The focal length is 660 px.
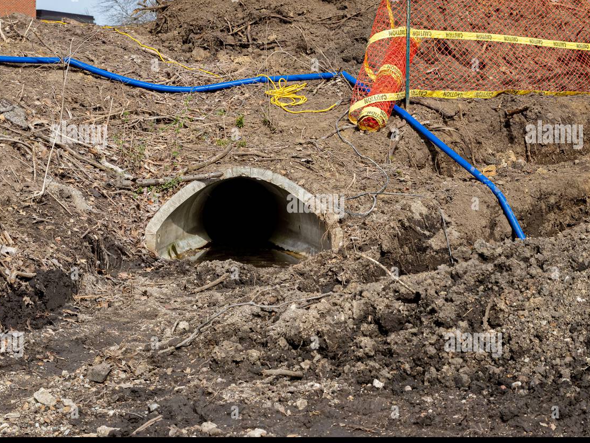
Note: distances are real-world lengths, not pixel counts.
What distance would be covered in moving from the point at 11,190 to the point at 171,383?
388 cm

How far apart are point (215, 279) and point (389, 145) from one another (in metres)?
3.40

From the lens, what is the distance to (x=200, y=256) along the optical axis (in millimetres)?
10468

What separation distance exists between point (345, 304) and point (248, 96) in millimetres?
5924

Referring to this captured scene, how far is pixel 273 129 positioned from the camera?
10228mm

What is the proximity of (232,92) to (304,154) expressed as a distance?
2.35 meters

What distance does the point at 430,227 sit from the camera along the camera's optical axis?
8.31 m

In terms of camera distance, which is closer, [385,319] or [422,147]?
[385,319]

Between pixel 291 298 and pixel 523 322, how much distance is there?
230cm

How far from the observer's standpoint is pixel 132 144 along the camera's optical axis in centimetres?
999

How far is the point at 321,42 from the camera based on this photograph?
12.3 m

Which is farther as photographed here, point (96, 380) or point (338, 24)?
point (338, 24)

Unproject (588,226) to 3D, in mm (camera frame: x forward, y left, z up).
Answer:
(6963, -3149, -57)

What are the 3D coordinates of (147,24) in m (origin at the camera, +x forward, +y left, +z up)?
(14.88, 3.30, 4.41)

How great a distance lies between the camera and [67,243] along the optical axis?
25.9ft

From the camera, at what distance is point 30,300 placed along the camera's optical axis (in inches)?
272

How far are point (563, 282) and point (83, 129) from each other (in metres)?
7.11

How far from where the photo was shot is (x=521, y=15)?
1090 centimetres

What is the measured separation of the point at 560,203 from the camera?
8.82 metres

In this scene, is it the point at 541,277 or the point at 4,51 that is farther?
the point at 4,51

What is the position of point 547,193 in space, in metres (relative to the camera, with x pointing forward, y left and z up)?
(8.80, -3.42, 0.38)
